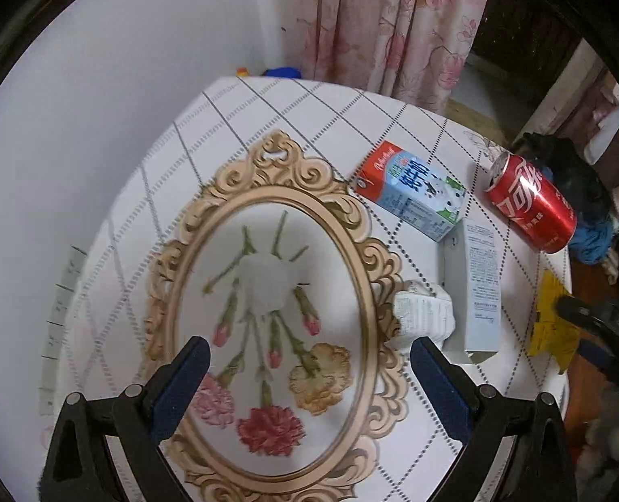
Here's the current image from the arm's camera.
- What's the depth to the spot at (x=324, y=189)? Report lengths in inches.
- approx. 8.4 inches
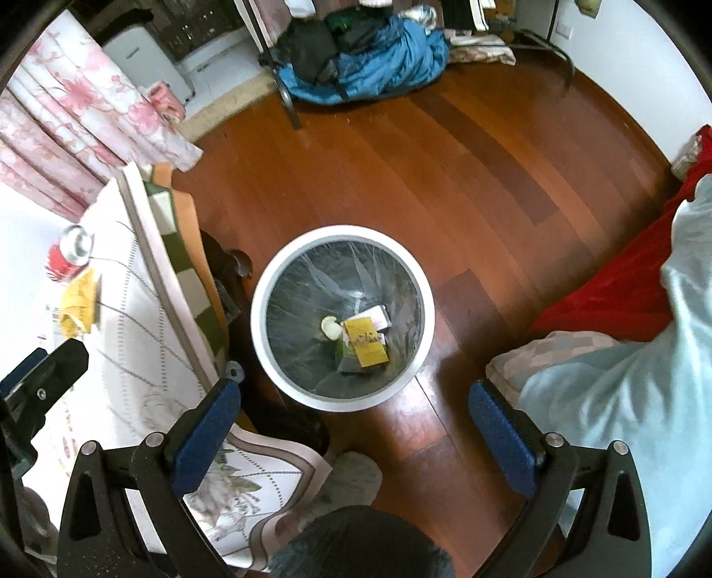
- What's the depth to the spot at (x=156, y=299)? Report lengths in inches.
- approx. 10.8 inches
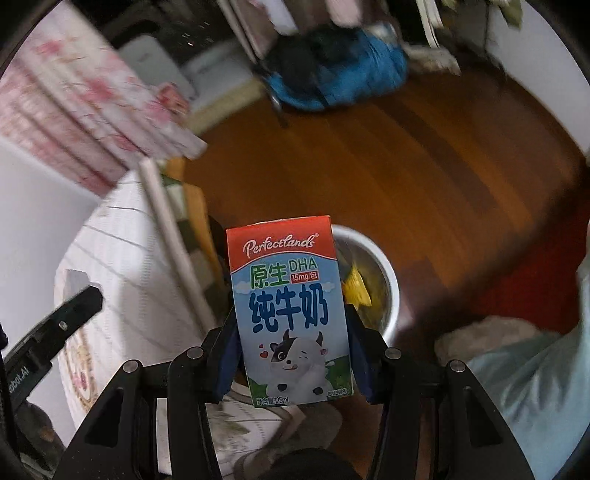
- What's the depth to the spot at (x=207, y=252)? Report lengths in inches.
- approx. 18.9 inches
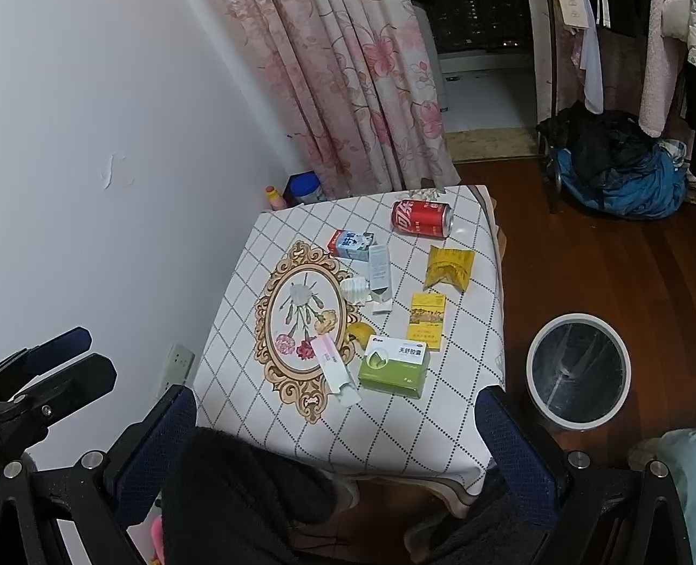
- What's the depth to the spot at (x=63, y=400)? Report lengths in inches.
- approx. 3.6 inches
